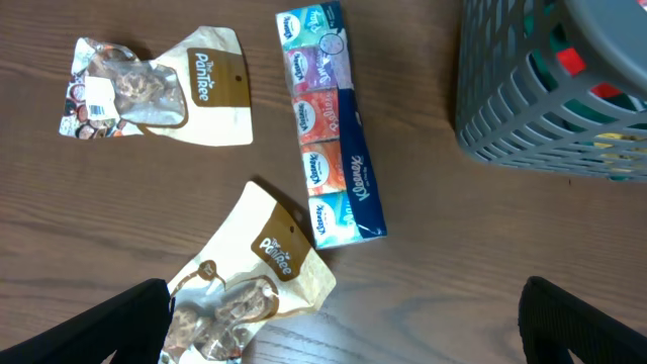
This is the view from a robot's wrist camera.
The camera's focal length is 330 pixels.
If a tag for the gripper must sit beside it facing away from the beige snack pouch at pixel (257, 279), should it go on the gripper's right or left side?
right
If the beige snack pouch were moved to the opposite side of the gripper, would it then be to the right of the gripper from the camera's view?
yes
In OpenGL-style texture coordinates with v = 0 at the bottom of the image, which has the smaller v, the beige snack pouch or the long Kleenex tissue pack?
the beige snack pouch
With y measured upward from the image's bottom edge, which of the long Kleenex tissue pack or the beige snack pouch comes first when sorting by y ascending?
the beige snack pouch
